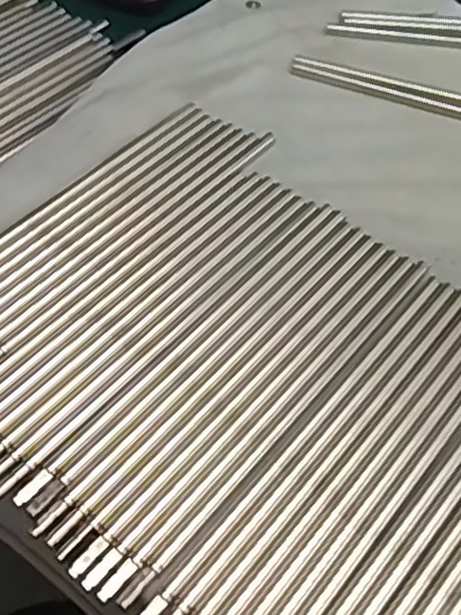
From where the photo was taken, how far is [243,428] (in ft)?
1.11

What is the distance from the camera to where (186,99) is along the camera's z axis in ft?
1.51

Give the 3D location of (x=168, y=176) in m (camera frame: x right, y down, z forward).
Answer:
(-0.037, -0.079, 0.422)

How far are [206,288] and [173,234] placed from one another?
0.04 m

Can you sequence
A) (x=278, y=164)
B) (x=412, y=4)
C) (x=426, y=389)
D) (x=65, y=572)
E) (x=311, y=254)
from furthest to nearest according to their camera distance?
(x=412, y=4), (x=278, y=164), (x=311, y=254), (x=426, y=389), (x=65, y=572)

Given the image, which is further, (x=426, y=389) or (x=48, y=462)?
(x=426, y=389)

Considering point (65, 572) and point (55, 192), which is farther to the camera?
point (55, 192)

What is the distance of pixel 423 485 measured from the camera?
0.33 metres

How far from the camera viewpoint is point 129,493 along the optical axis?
31.5cm

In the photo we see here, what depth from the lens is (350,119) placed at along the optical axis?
1.599 feet

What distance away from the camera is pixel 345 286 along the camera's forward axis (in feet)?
1.28

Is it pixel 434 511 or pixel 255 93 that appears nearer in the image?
pixel 434 511

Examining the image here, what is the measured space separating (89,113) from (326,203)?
155 millimetres

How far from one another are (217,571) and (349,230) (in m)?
0.20

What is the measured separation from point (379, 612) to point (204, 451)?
0.10 m

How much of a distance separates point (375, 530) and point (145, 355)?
133 mm

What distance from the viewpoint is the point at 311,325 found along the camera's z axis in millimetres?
375

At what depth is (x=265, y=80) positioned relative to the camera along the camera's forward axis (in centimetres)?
49.3

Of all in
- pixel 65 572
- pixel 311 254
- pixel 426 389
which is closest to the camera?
pixel 65 572

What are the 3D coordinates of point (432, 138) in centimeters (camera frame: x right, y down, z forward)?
(13.5, -11.4, 48.3)

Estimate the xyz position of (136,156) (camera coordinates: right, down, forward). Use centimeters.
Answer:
(-5.8, -9.3, 42.8)

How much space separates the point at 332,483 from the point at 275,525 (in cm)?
3.2

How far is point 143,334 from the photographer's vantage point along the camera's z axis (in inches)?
14.22
